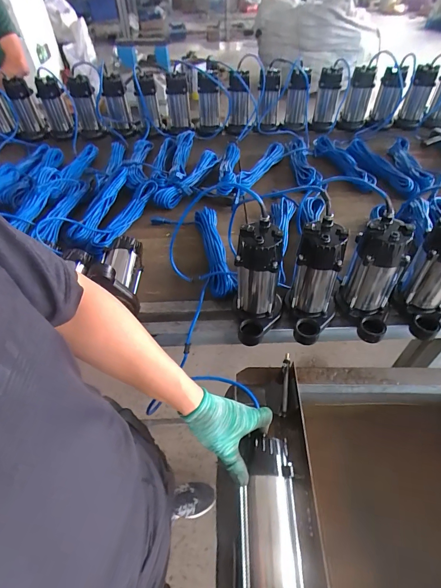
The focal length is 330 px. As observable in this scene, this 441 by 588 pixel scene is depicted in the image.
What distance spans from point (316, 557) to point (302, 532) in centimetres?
3.4

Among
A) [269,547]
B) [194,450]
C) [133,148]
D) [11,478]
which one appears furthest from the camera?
[133,148]

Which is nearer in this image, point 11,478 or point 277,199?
point 11,478

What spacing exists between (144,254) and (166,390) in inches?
24.83

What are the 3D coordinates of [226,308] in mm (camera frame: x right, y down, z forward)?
(14, 36, 821)

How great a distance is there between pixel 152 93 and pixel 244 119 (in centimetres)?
42.2

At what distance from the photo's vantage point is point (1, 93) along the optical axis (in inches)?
55.54

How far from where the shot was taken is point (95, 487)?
0.301 meters

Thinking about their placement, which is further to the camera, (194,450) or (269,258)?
(194,450)

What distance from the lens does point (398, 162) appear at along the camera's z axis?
50.03 inches

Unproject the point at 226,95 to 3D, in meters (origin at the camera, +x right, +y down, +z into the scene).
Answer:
(0.029, -0.935, 1.544)

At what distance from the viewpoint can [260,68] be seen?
1.388 metres

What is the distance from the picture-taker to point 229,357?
169.2 cm

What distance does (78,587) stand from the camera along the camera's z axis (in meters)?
0.260

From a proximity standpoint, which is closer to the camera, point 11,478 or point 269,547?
point 11,478

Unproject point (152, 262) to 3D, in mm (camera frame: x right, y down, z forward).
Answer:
(-205, -96, 986)

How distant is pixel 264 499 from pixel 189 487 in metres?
0.894

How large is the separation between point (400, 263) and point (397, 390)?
274mm

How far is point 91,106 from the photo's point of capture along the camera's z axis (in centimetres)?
149.1

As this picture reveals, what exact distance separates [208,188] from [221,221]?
0.143 metres

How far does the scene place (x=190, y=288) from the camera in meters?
0.880

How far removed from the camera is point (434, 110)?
145.3 centimetres

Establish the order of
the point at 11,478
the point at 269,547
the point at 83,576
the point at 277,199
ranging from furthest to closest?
the point at 277,199, the point at 269,547, the point at 83,576, the point at 11,478
